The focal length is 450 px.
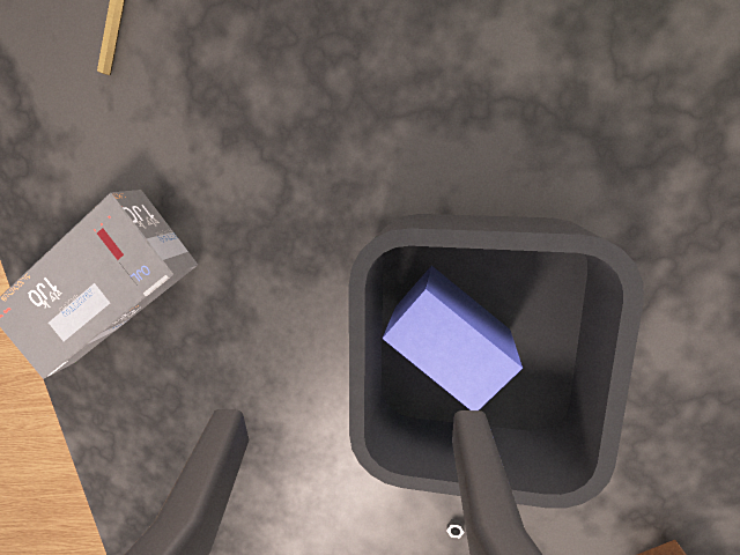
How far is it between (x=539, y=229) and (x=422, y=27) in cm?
12.0

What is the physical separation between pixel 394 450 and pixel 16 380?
1812 millimetres

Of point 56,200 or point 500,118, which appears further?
point 56,200

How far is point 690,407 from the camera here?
0.821 ft

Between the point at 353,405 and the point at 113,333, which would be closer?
the point at 353,405

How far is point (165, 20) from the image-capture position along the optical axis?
0.251 metres

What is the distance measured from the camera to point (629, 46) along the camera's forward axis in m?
0.214

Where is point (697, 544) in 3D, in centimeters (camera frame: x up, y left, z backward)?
(-16.0, -19.7, -27.0)

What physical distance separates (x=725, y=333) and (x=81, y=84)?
0.392 m

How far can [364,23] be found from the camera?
23.2 centimetres

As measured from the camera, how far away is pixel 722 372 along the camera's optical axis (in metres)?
0.243

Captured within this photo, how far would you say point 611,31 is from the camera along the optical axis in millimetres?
213

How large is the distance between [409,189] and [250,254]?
10.6 cm

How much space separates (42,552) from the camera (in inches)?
68.62

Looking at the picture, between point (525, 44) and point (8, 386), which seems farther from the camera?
point (8, 386)

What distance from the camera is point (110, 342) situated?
0.313 m

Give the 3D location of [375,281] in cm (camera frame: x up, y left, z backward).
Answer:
(-0.2, -0.3, -23.5)
